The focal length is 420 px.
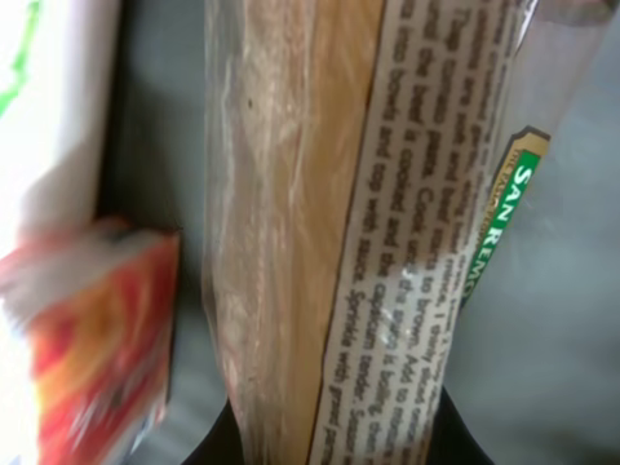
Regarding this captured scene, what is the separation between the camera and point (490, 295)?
12.0cm

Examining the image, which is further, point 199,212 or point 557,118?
point 199,212

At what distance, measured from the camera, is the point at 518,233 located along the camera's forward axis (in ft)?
0.371

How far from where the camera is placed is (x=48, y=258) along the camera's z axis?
11.4cm

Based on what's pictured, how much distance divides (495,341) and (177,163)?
0.110 m

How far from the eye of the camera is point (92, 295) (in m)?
0.109

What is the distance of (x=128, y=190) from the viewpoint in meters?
0.135

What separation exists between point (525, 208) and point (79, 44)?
0.403 ft

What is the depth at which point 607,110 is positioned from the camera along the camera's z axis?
99 millimetres

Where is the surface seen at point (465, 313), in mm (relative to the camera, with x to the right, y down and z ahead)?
(47, 24, 124)

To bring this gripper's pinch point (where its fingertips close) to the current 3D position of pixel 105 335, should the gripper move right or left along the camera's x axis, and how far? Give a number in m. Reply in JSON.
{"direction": "left", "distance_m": 0.059}

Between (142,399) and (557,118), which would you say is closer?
(557,118)

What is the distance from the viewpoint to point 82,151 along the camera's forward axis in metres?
0.117

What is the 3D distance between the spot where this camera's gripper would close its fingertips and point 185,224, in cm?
6.8

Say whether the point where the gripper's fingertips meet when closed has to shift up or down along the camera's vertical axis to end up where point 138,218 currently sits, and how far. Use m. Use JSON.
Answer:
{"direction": "up", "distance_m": 0.038}

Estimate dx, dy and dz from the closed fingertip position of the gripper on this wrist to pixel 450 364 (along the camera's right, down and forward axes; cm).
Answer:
(4.0, 0.8, 3.4)

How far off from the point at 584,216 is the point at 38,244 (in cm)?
14.6

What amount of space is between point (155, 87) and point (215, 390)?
0.337ft

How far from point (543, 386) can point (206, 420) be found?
4.57 inches

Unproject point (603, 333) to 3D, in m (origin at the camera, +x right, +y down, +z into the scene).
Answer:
(0.084, 0.029, 0.115)

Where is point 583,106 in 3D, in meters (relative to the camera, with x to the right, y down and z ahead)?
(0.068, -0.031, 0.101)

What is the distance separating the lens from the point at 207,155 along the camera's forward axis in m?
0.123

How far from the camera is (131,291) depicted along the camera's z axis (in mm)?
122
